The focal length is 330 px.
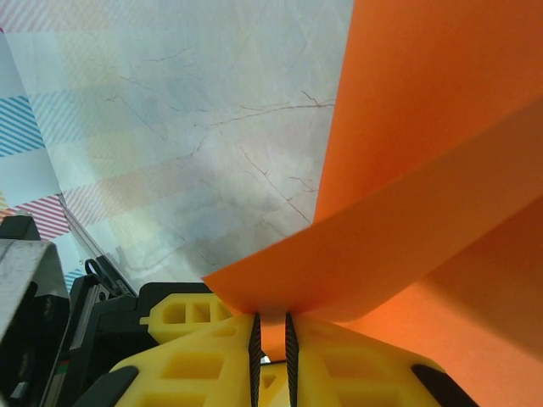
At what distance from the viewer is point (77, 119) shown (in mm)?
314

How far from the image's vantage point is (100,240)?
17.66 inches

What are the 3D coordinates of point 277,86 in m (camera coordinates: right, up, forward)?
(0.003, 0.040, 0.111)

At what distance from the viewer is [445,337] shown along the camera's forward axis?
9.3 cm

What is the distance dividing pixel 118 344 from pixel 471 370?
0.432 feet

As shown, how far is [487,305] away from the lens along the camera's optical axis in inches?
3.23

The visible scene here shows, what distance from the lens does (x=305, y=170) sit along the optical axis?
0.12 m

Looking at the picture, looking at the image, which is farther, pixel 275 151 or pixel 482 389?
pixel 275 151

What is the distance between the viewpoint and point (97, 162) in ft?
1.04

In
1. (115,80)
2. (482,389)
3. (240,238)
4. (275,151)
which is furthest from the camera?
(115,80)

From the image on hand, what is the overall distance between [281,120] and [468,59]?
6.0 centimetres

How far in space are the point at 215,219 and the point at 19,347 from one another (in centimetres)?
9.8

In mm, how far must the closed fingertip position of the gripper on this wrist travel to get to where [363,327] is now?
40

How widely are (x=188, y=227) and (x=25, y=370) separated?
0.11 metres

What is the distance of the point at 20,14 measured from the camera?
0.34 m

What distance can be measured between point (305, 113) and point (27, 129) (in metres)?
0.59

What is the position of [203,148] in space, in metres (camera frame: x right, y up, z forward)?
(-0.031, 0.027, 0.161)

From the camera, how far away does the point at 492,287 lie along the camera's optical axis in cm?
7.9

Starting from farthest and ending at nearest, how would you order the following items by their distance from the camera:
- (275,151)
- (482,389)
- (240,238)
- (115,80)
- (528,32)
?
(115,80) → (240,238) → (275,151) → (482,389) → (528,32)

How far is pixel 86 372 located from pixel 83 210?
0.39m

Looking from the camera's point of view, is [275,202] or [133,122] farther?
[133,122]

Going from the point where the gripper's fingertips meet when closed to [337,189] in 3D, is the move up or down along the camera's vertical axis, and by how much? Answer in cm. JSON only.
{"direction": "up", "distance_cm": 4.0}

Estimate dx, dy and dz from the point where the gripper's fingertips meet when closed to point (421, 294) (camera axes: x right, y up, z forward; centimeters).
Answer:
(4.2, 1.0, 0.1)

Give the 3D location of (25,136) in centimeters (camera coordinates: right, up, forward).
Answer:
(-39.2, 11.1, 53.4)

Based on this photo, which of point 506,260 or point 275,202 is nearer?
point 506,260

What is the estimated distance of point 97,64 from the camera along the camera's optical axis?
0.23 meters

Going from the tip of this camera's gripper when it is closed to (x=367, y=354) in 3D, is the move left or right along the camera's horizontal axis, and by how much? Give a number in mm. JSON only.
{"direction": "right", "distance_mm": 19}
